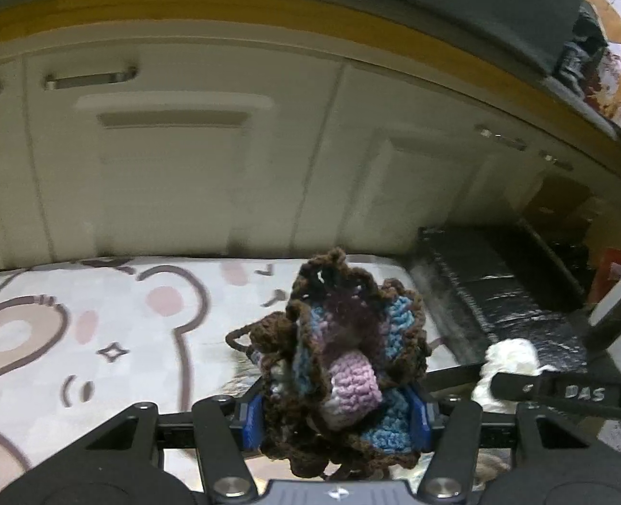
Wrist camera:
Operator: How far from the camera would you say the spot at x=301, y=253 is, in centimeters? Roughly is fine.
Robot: about 54 centimeters
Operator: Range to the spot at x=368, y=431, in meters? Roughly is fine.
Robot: about 0.11 meters
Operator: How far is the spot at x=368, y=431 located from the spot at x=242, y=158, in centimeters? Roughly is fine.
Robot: about 36 centimeters
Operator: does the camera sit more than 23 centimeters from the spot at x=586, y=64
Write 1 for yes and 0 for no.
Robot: 1
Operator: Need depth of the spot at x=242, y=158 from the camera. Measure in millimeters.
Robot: about 408 millimeters
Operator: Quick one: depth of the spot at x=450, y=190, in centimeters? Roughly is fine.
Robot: about 53 centimeters
